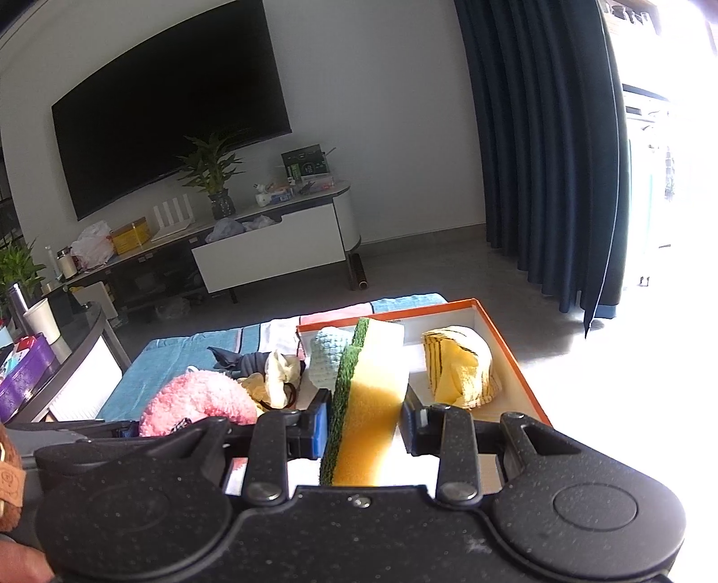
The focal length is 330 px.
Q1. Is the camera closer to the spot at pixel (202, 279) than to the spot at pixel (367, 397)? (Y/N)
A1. N

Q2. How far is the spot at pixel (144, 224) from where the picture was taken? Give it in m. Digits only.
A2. 1.46

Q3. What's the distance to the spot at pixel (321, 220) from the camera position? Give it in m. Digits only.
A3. 1.20

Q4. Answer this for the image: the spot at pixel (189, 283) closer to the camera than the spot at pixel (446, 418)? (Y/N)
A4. N

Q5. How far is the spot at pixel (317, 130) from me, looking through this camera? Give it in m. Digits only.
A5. 1.39

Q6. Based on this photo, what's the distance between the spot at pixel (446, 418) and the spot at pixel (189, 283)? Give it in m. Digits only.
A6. 1.56

